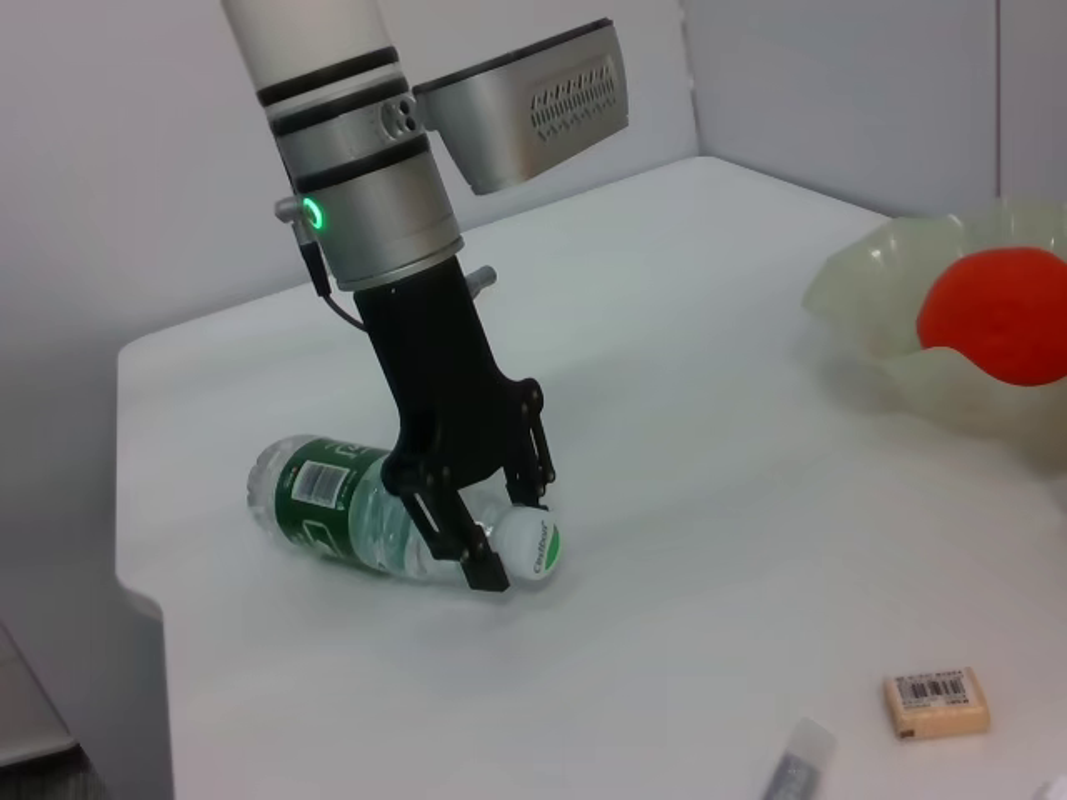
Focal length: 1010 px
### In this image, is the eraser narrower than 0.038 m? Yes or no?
Yes.

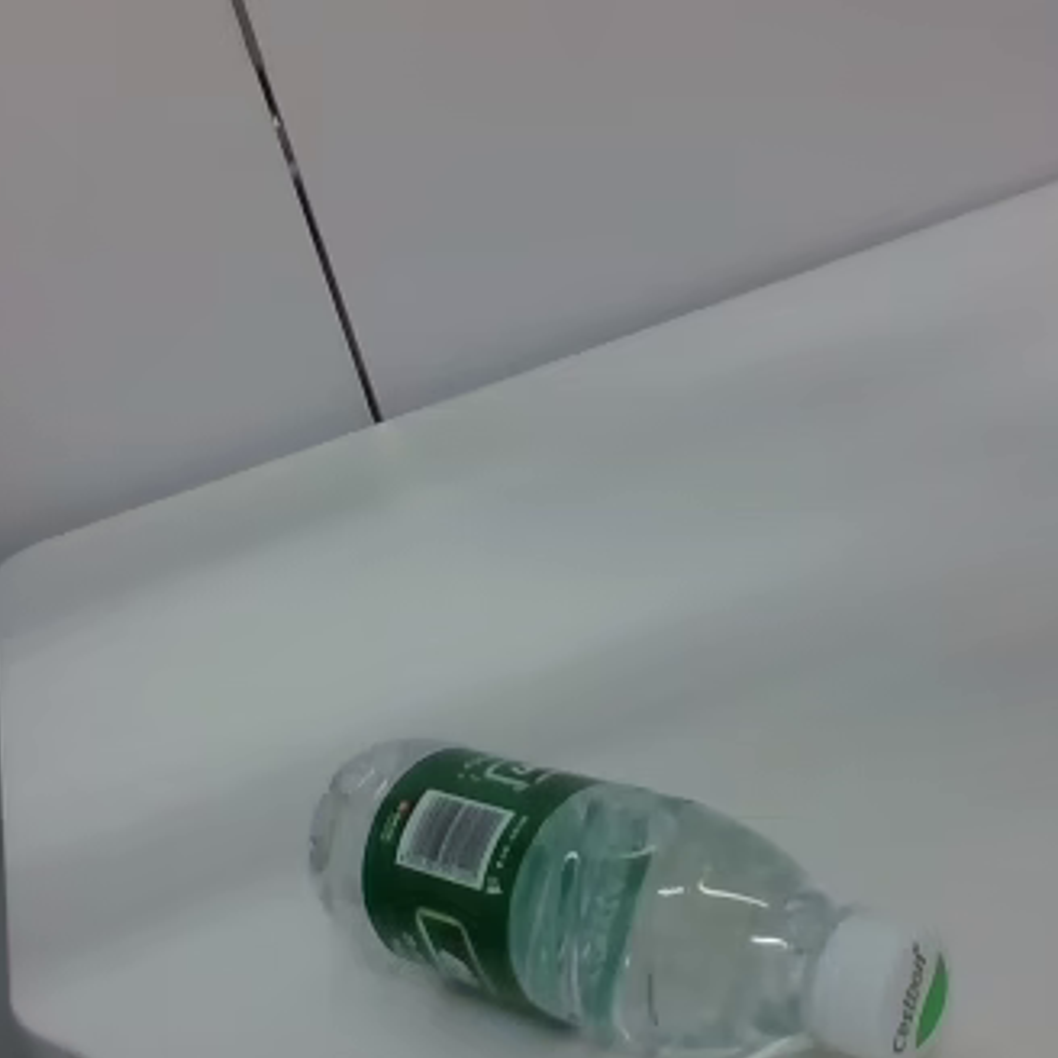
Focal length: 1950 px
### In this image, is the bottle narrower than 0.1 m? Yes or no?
Yes.

